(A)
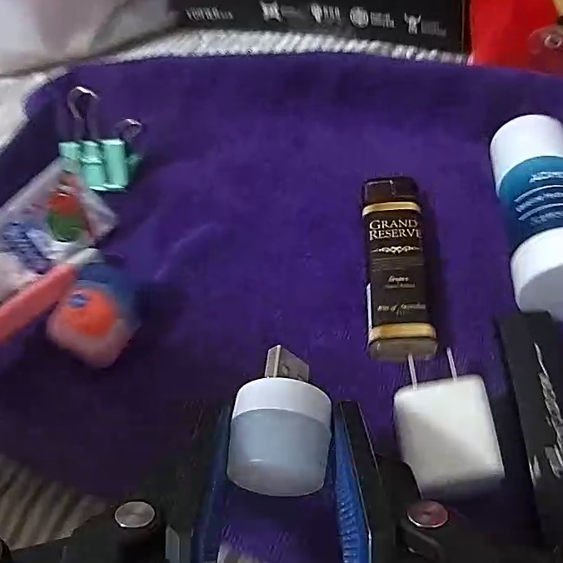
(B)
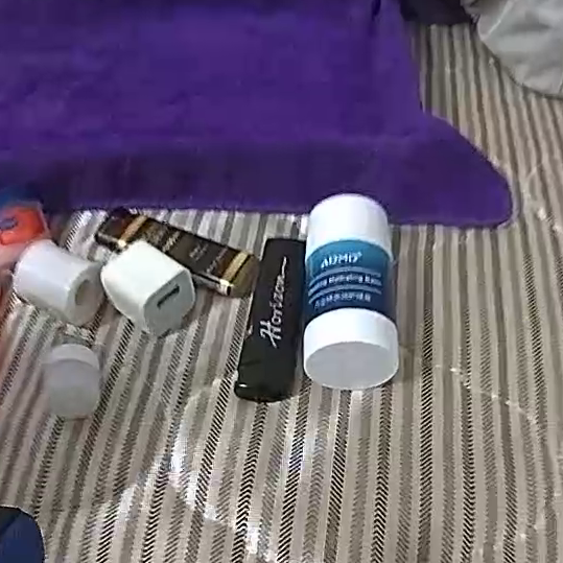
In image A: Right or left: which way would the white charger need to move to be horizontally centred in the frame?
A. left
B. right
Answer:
A. left
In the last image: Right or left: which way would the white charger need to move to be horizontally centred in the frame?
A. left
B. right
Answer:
B. right
